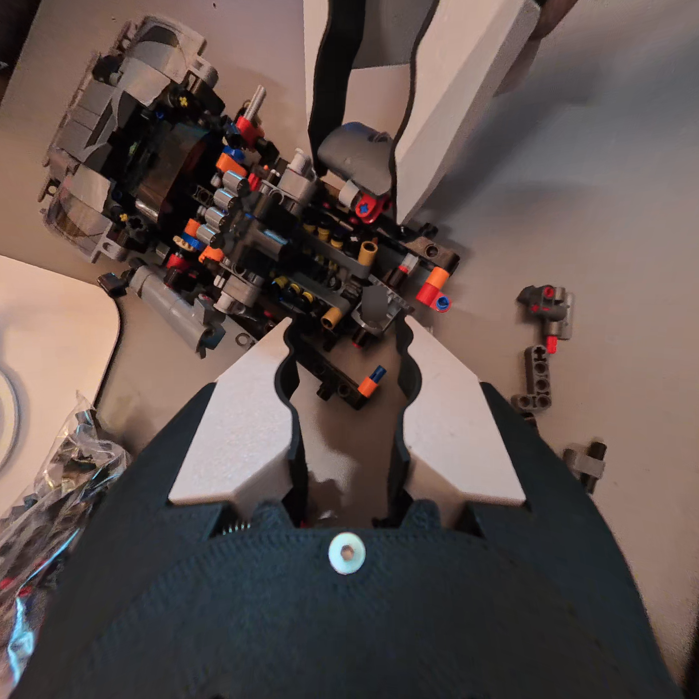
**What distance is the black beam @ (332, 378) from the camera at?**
About 0.149 meters.

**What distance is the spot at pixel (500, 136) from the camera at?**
About 0.165 meters.

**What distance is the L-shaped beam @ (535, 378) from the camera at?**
About 0.142 meters.

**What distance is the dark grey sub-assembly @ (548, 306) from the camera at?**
About 0.143 meters.

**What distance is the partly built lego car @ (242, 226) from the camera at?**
About 0.117 meters.

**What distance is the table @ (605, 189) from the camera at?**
About 0.154 meters.

